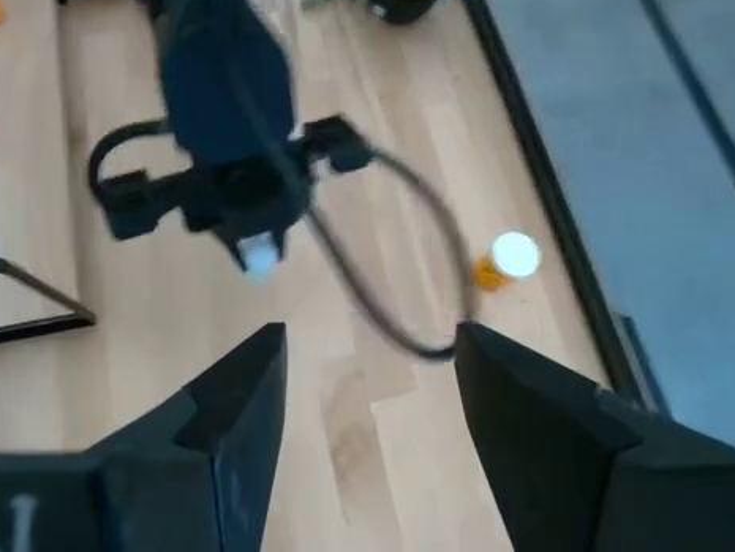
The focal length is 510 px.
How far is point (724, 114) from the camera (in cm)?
179.3
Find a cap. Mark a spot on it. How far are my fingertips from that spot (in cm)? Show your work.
Where the fingertips would meet: pixel (367, 349), depth ≈ 10.9 cm
Cap: pixel (516, 253), depth ≈ 48.0 cm
Forward = object depth - fingertip depth = 48.0 - 10.9 = 37.1 cm
Right of the fingertips ≈ 17.7 cm
Down from the fingertips ≈ -2.7 cm
Straight-line distance = √(forward² + right² + down²) = √(37.1² + 17.7² + (-2.7)²) = 41.2 cm
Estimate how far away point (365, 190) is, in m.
0.561
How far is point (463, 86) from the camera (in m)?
0.619
